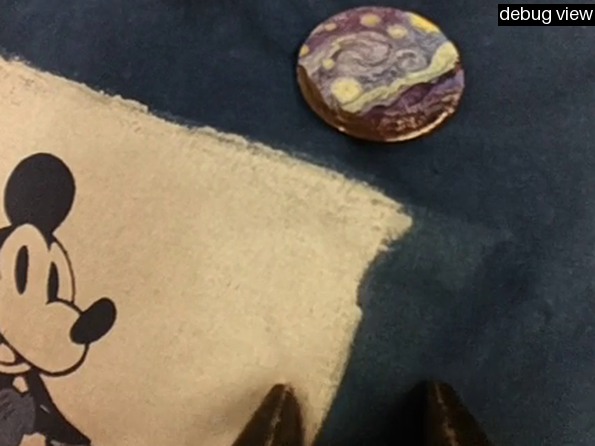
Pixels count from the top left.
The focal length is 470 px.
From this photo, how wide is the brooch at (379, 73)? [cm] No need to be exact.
4 cm
